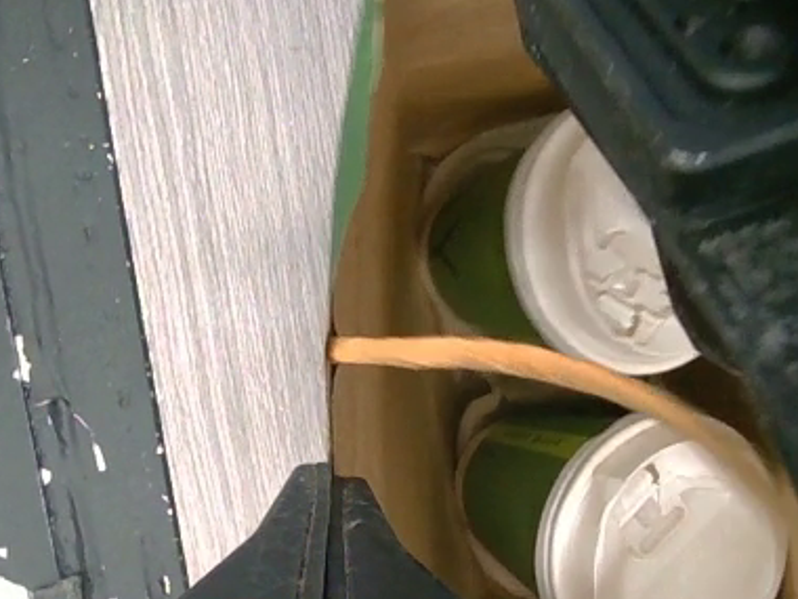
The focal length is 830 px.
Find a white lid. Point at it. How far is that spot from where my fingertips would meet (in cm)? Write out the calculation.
Where the fingertips would meet: at (327, 493), depth ≈ 14.9 cm
White lid: at (649, 536), depth ≈ 25.2 cm
Ahead = object depth − fingertip depth = 25.2 − 14.9 = 10.3 cm
Right of the fingertips ≈ 9.7 cm
Down from the fingertips ≈ 2.6 cm
Total distance = √(ahead² + right² + down²) = √(10.3² + 9.7² + 2.6²) = 14.4 cm
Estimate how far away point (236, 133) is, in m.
0.380
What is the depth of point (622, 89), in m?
0.075
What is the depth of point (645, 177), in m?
0.074
